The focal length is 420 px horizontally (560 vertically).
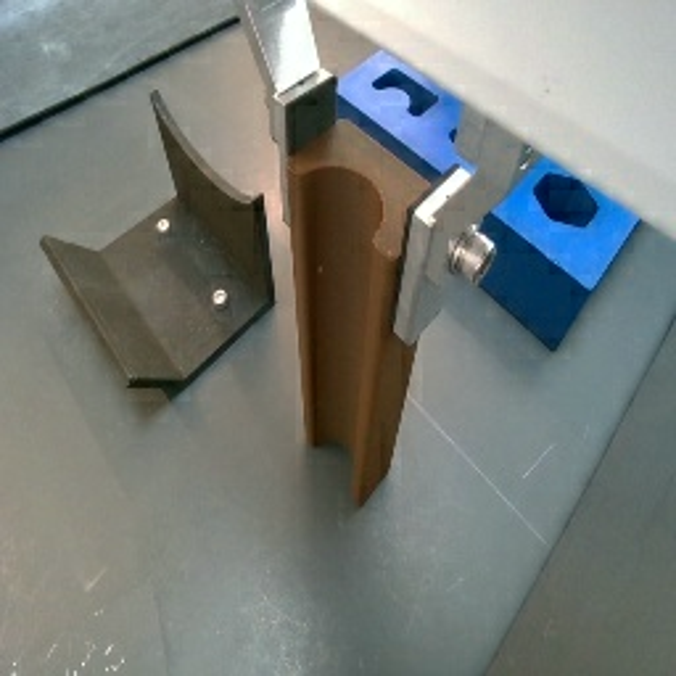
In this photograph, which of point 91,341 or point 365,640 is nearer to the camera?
point 365,640

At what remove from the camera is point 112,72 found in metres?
0.423

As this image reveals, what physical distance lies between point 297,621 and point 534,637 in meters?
0.115

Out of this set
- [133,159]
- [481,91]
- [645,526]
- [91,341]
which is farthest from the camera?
[133,159]

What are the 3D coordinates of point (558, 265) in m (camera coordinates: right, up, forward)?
(0.142, 0.035, 0.255)

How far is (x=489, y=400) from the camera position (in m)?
0.270

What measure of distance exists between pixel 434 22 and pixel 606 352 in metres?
0.275

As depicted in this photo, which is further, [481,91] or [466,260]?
[466,260]

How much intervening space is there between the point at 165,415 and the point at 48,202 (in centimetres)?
20.3

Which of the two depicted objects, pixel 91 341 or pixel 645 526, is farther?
pixel 91 341

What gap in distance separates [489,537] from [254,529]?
13.2 centimetres

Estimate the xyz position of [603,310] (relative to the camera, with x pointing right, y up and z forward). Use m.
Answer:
(0.202, 0.017, 0.304)

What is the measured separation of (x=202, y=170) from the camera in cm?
28.0

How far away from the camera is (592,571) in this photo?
0.200m

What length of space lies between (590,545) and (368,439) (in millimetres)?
131

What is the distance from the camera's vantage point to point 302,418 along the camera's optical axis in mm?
263

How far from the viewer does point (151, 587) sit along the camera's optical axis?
8.55 inches

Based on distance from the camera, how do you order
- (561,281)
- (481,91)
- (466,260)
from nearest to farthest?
(481,91), (466,260), (561,281)

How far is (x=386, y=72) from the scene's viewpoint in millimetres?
350

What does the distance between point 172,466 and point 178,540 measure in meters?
0.034

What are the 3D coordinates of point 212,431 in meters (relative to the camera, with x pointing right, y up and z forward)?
(-0.073, -0.043, 0.258)

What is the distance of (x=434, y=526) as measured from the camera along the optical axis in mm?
233

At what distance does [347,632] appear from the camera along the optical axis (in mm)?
209
